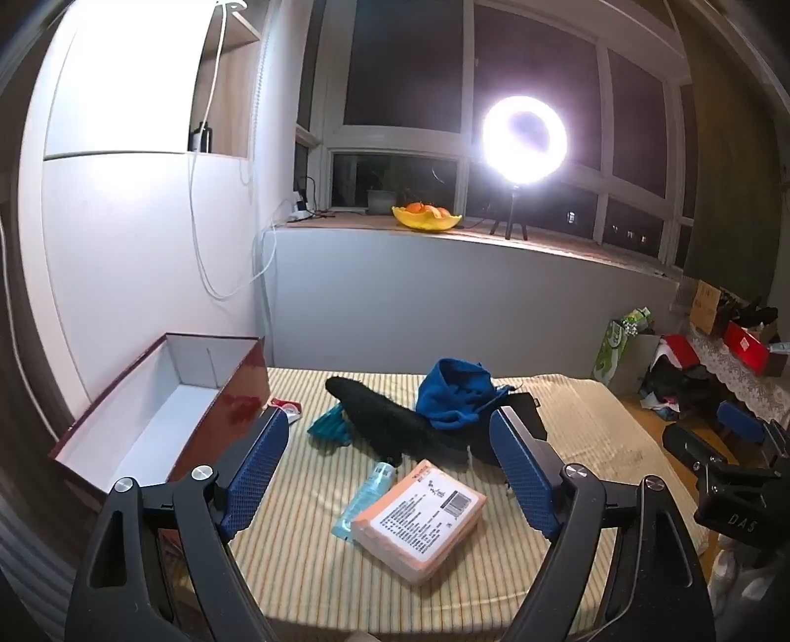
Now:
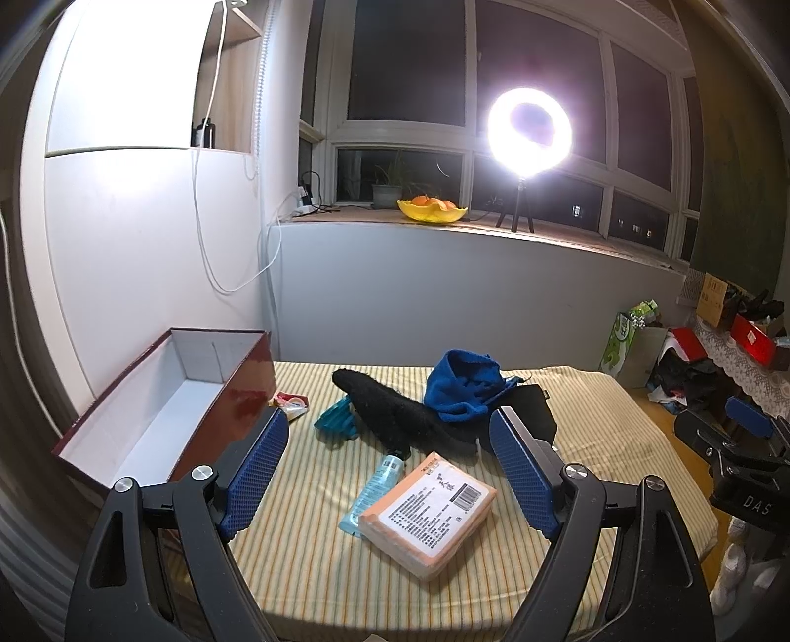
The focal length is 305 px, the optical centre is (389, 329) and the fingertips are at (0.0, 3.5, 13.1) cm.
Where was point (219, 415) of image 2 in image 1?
[214, 420]
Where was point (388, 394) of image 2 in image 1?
[380, 401]
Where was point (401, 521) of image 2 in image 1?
[392, 527]
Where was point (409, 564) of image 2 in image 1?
[400, 568]
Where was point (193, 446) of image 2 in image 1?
[189, 451]
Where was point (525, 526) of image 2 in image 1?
[517, 530]
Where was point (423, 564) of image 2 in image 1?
[414, 568]
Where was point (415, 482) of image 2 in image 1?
[406, 489]
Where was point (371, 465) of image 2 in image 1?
[363, 472]
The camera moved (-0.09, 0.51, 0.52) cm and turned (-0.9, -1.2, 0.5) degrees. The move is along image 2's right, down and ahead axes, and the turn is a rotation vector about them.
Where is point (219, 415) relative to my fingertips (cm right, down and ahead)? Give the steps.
Match in image 1: (214, 420)
Lens distortion: too large to triangulate
Estimated depth: about 27.7 cm
Right of the camera: about -18.0 cm
Down from the camera: about 9.0 cm
From the fingertips = (right, down, depth) - fingertips = (-18.0, 9.0, 27.7) - (0.0, 3.5, 13.1) = (-18.0, 5.5, 14.6) cm
Between the fingers? no
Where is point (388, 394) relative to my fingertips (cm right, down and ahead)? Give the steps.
Match in image 1: (380, 401)
Lens distortion: small
With the camera's turn undone = (380, 401) rotated by (0.9, 1.2, -0.5) degrees = (387, 396)
Disparity in y = 396 - 394 = 2 px, too small to triangulate
Estimated depth: about 38.6 cm
Right of the camera = (x - centre x) * depth / focal length = (388 - 389) * 38.6 / 305 = -0.1 cm
Down from the camera = (y - centre y) * depth / focal length = (394 - 329) * 38.6 / 305 = 8.2 cm
From the fingertips = (right, down, depth) - fingertips = (-0.1, 8.2, 38.6) - (0.0, 3.5, 13.1) = (-0.1, 4.7, 25.5) cm
Between the fingers? no
